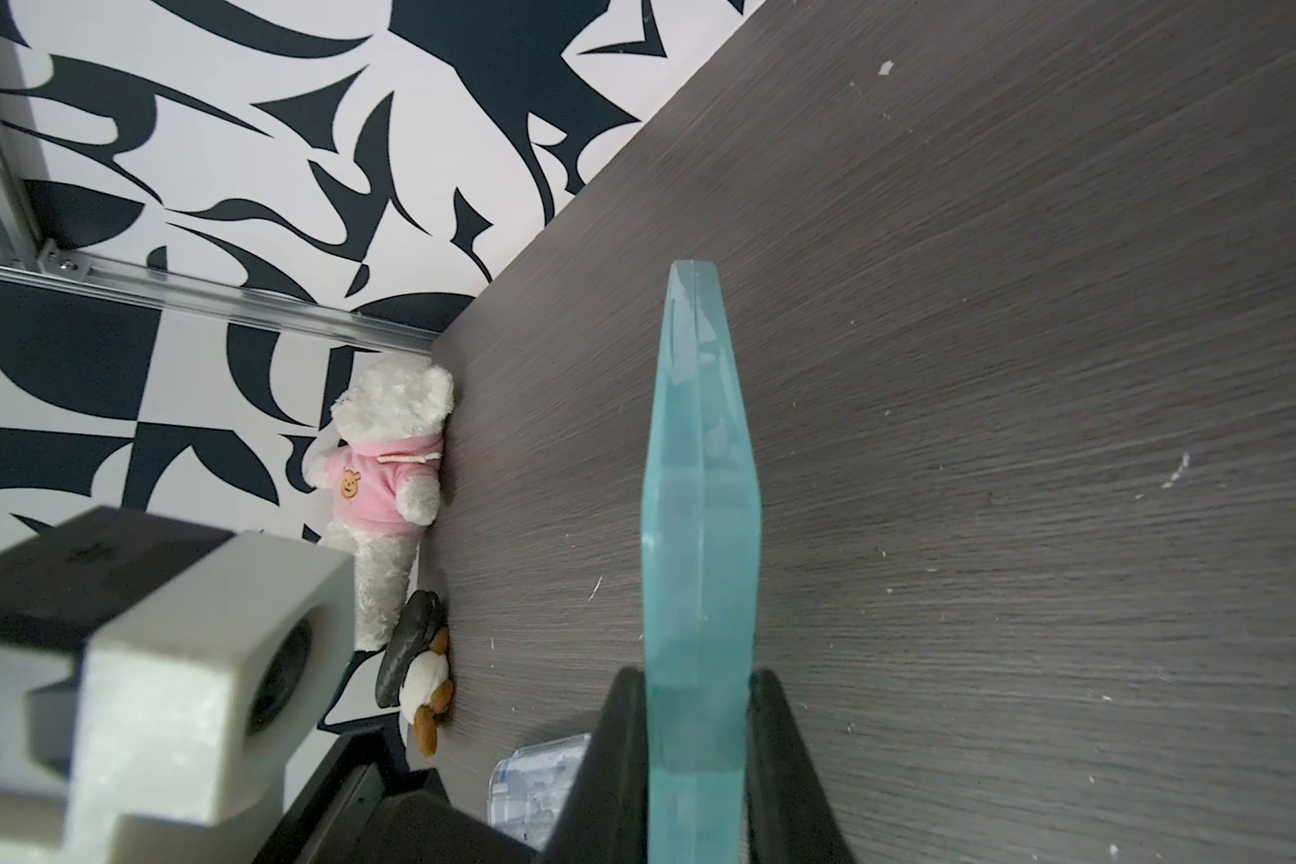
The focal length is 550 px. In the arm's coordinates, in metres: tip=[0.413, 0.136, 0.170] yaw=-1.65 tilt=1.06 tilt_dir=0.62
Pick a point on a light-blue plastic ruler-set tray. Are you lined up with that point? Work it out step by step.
Light-blue plastic ruler-set tray: at (709, 785)
Where the gripper would land if lowered vertically: (1049, 623)
Offset right in the picture ≈ 0.013 m, after correcting for the viewing angle (in raw pixels, the point is left of the landing spot)
Offset up in the picture ≈ -0.006 m
Picture right, in the arm's axes = (cos(yaw), sin(yaw)) = (cos(-1.65), sin(-1.65)) = (-0.079, -0.997)
Picture up, in the arm's axes = (-sin(yaw), cos(yaw)) = (0.997, -0.079)
Move = offset right × picture right + offset up × picture up = 0.013 × (-0.079, -0.997) + (-0.006) × (0.997, -0.079) = (-0.007, -0.012) m
New position = tip + move = (0.413, 0.136) + (-0.007, -0.012) = (0.406, 0.124) m
Distance to move = √((-0.007)² + (-0.012)²) = 0.014 m
Lined up (within 0.02 m)? 0.014 < 0.02, so yes
